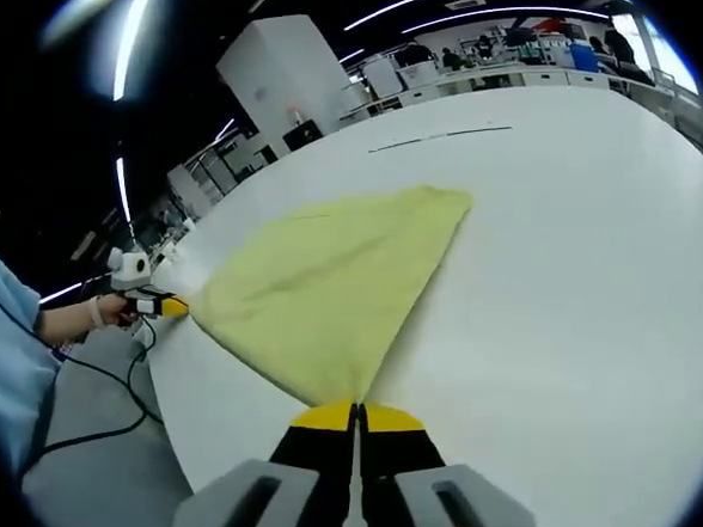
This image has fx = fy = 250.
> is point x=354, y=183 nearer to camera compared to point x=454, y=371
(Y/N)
N
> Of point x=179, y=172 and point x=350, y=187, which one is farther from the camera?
point x=179, y=172
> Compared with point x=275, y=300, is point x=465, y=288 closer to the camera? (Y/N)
Y
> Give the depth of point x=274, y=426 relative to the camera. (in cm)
12.9 cm
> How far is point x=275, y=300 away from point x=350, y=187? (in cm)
23.0 cm
